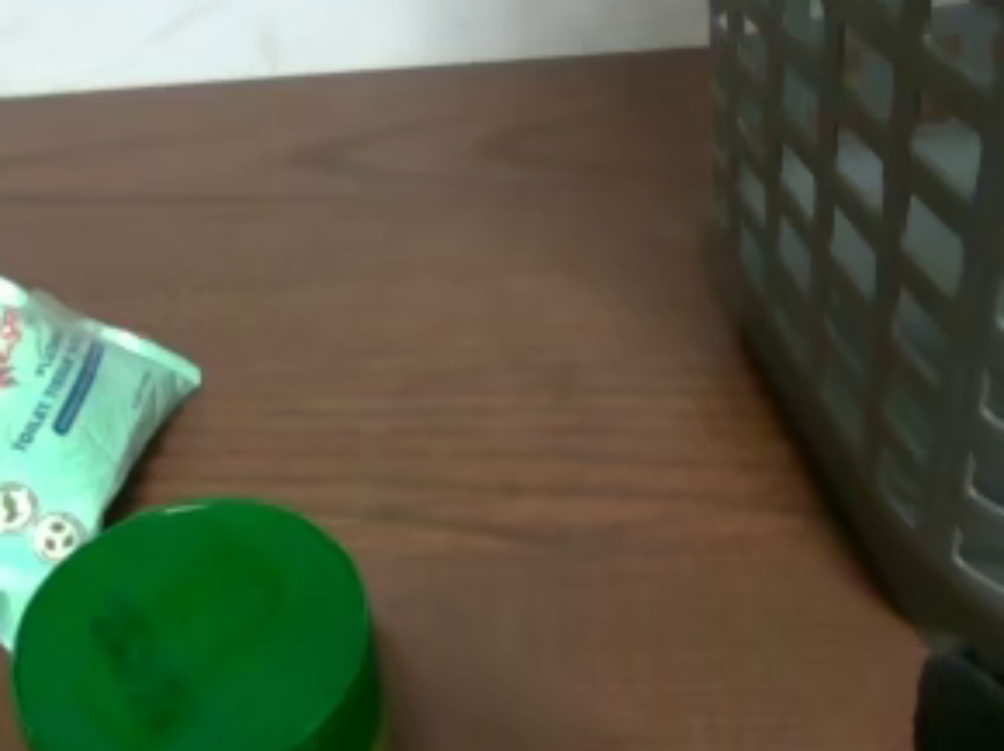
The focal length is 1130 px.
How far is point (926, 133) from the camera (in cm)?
23.6
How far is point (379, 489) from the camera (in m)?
0.349
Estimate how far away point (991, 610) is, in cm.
24.9
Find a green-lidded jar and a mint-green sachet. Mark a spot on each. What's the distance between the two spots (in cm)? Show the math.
Green-lidded jar: pixel (195, 648), depth ~ 20.3 cm
Mint-green sachet: pixel (70, 389), depth ~ 33.8 cm
Difference in the image plane ~ 6.8 cm
Depth difference = 33.8 - 20.3 = 13.5 cm
Straight-line distance = sqrt(difference in the image plane**2 + depth difference**2) = sqrt(6.8**2 + 13.5**2) = 15.1 cm
